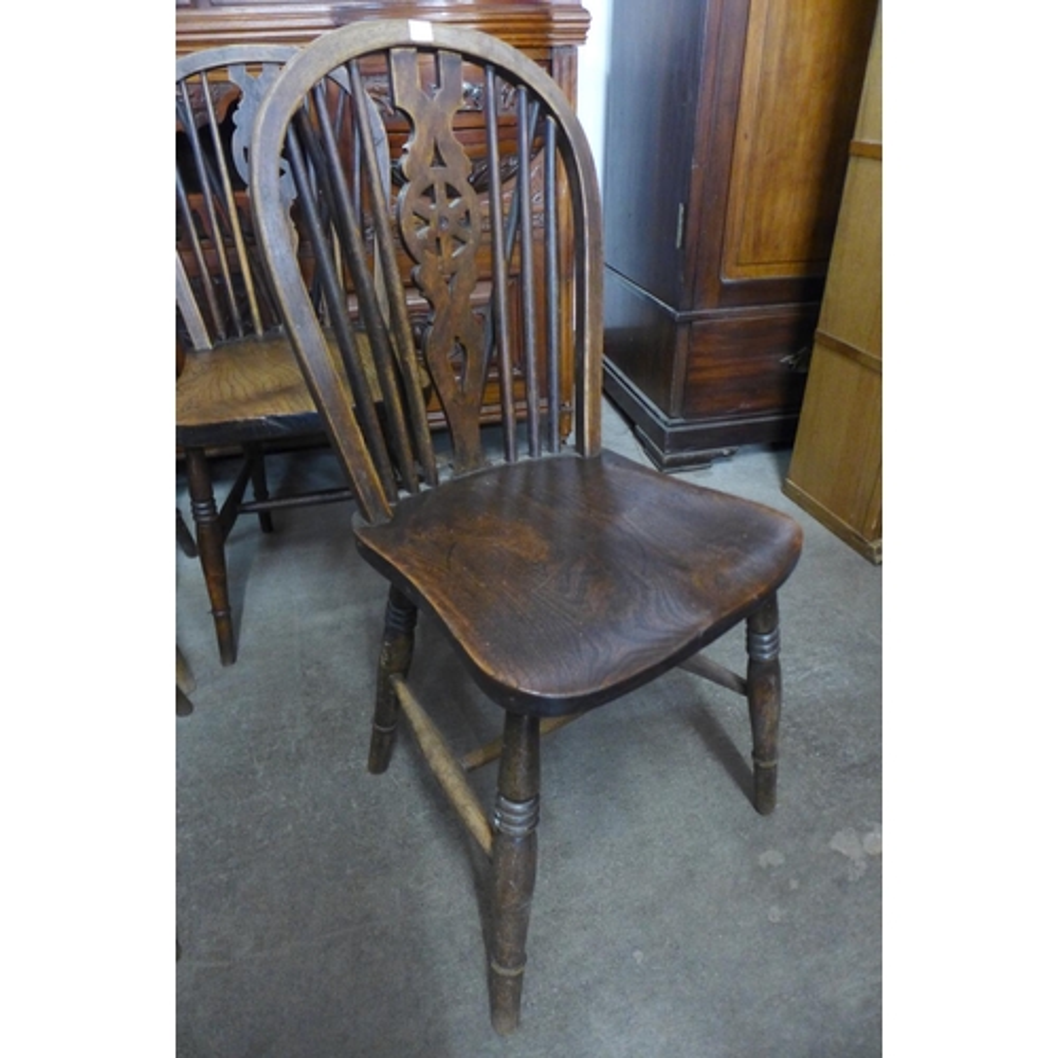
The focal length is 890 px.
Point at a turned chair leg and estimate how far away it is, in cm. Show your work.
Location: (515, 870)
Edge pixels: (502, 1031), (523, 718)
Size in the image = √((523 - 502)² + (1031 - 718)²) = 314 px
True size ≈ 31.3 cm
Distance from the camera = focal length · true size / size in the image = 890 · 31.3 / 314 = 88.7 cm
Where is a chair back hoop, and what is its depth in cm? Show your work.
Location: (432, 252)
Edge pixels: (386, 20), (475, 468)
Size in the image = √((475 - 386)² + (468 - 20)²) = 457 px
True size ≈ 53.1 cm
Distance from the camera = focal length · true size / size in the image = 890 · 53.1 / 457 = 103.4 cm
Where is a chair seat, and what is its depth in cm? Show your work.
Location: (580, 574)
Edge pixels: (369, 561), (792, 566)
Size in the image = √((792 - 369)² + (566 - 561)²) = 423 px
True size ≈ 44.1 cm
Distance from the camera = focal length · true size / size in the image = 890 · 44.1 / 423 = 92.8 cm
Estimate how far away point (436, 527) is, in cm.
99.6
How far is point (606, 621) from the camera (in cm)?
85.7
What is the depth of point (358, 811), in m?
1.232
